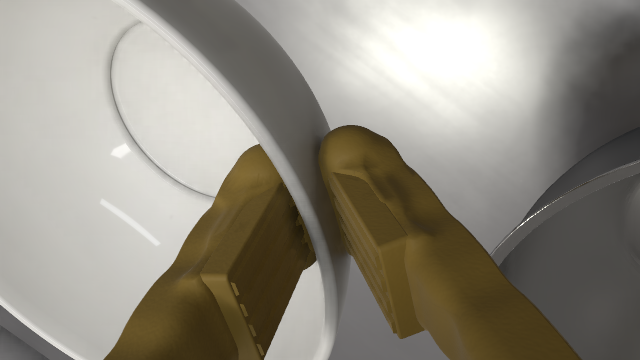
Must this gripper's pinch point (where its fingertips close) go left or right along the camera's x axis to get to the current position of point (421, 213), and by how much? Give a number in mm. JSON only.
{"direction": "right", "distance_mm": 18}

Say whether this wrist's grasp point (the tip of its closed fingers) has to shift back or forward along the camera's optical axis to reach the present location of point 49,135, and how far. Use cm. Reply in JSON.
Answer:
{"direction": "forward", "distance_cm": 7.3}

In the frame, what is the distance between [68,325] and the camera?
20.8 cm

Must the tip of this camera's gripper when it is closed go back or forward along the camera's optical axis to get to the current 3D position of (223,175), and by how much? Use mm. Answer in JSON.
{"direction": "forward", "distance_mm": 75}

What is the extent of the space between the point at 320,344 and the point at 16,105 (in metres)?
0.13

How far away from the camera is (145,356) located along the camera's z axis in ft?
0.29

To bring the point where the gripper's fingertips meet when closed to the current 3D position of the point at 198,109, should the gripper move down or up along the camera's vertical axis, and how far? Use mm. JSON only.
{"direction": "up", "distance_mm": 25}

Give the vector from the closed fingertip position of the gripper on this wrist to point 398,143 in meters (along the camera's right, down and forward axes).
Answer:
(0.052, -0.026, 0.255)

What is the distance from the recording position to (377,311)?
49.2cm

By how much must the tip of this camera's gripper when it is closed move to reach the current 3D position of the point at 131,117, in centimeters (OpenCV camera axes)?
(-6.8, -2.4, 7.7)

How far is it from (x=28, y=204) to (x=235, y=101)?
0.14 metres

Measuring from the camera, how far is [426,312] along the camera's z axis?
0.315 ft

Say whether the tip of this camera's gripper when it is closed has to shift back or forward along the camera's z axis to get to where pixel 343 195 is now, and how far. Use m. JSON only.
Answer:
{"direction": "back", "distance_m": 0.023}

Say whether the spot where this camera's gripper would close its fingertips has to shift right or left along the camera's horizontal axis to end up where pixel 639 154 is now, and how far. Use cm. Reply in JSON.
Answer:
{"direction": "right", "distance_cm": 12.2}

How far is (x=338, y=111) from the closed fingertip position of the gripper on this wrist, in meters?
0.26

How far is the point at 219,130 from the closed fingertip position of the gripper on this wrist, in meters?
0.07

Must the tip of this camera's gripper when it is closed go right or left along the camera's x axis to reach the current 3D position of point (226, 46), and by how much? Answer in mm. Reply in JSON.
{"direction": "left", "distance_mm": 18}

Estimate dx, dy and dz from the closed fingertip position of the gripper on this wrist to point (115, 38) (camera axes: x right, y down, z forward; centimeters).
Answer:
(-6.6, -4.7, 5.4)

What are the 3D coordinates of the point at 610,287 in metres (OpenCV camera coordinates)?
(0.182, 0.067, 0.368)

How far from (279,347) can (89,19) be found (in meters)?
0.12
